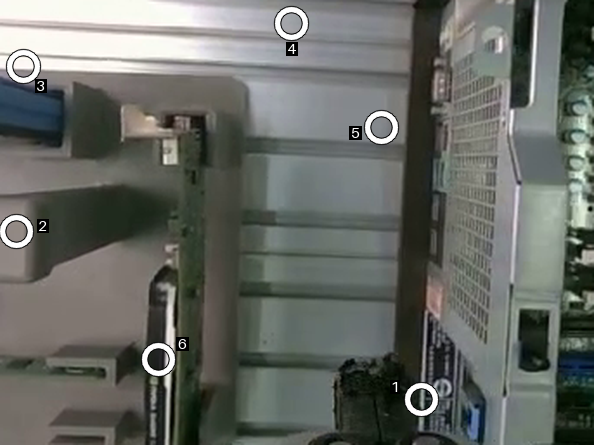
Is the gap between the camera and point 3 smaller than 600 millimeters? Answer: Yes
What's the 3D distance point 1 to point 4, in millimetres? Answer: 216 millimeters
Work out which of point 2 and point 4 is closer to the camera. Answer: Point 2
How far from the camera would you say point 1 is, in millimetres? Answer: 368 millimeters
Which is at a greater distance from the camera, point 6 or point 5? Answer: Point 5
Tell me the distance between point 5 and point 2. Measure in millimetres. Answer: 205 millimeters
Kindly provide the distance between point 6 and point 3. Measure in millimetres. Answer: 186 millimeters
